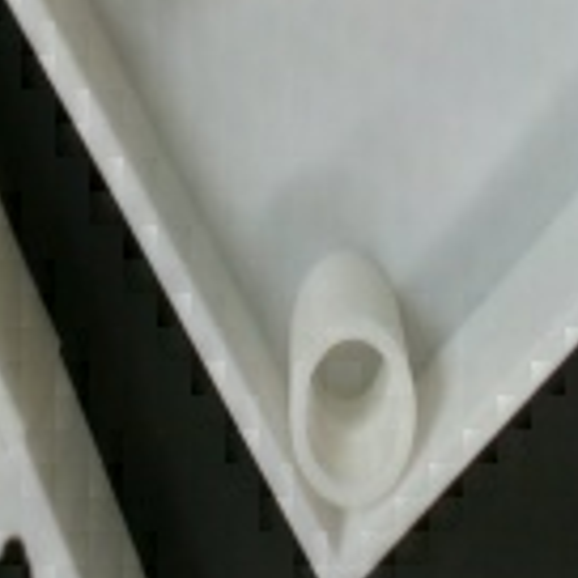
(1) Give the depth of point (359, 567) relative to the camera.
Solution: 18.7 cm
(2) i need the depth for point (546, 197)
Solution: 19.2 cm
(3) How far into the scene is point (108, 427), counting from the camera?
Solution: 21.3 cm
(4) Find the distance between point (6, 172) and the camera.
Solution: 19.4 cm
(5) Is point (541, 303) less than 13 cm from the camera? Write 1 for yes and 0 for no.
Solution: 0
